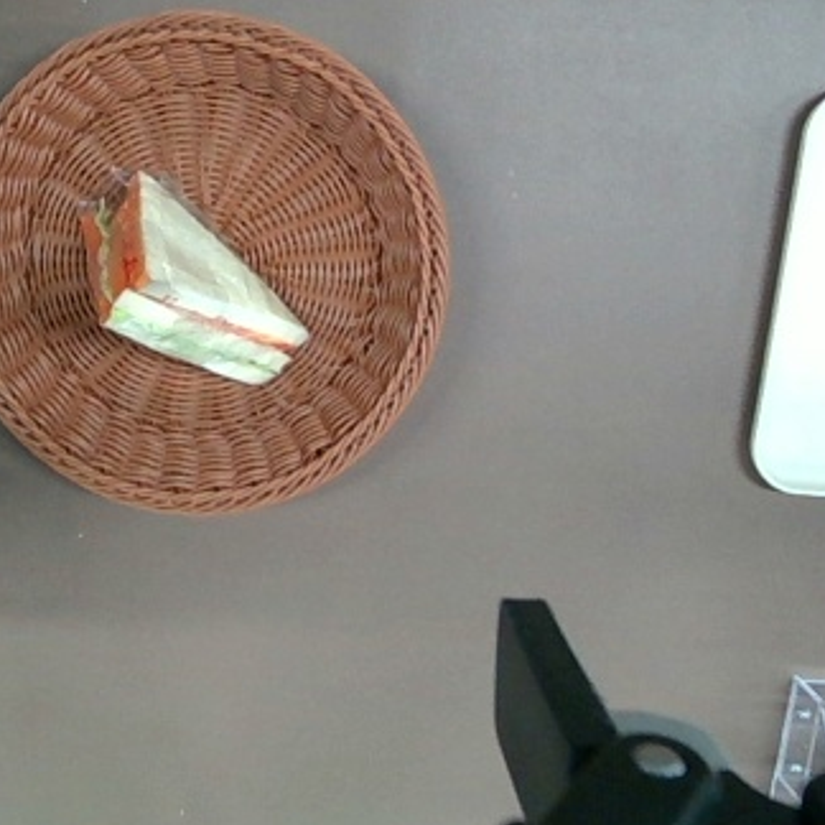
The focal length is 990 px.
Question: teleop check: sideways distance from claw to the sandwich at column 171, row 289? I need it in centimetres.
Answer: It comes to 4.6 centimetres to the left.

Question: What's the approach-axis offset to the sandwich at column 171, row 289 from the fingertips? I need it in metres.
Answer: 0.344 metres in the pointing direction.

